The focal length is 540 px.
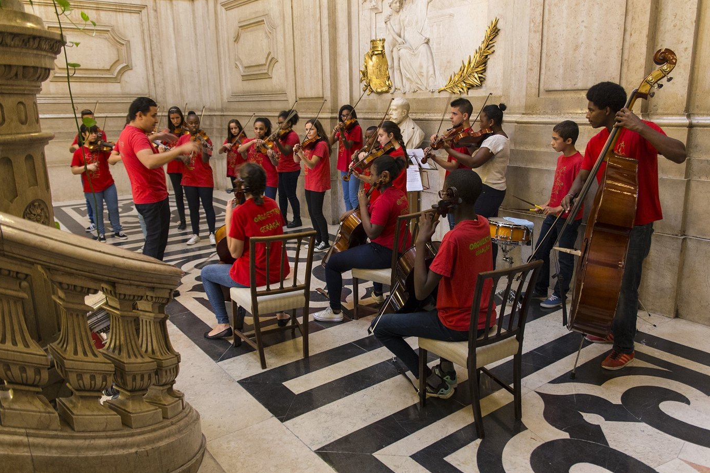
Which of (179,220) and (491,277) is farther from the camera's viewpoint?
(179,220)

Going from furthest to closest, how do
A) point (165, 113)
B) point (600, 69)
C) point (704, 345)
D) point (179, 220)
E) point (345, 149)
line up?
1. point (165, 113)
2. point (179, 220)
3. point (345, 149)
4. point (600, 69)
5. point (704, 345)

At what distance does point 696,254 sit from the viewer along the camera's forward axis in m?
4.03

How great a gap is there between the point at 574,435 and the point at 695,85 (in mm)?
2830

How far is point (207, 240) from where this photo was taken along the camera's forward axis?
23.3 ft

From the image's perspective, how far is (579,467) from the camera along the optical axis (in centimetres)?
249

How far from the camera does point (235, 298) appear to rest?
3.66m

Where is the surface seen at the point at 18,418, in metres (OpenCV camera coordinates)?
(-1.05, 0.57, 1.68)

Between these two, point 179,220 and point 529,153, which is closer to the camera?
point 529,153

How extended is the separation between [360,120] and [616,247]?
482cm

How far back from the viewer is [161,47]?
11.3m

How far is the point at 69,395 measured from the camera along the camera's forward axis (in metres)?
1.97

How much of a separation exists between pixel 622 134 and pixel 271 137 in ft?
14.9

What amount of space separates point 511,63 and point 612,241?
284 centimetres

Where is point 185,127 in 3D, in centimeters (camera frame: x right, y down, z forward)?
(-229, -147, 727)

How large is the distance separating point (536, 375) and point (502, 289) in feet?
5.01

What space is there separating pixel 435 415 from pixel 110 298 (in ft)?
6.16

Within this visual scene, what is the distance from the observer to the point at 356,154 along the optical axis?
5537 mm

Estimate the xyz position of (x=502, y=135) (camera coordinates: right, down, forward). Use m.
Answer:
(1.35, -0.93, 4.91)

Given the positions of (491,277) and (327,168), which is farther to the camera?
(327,168)

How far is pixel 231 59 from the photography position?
10.4 meters

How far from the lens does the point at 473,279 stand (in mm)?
2687

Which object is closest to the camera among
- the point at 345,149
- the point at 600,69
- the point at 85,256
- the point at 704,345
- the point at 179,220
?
the point at 85,256
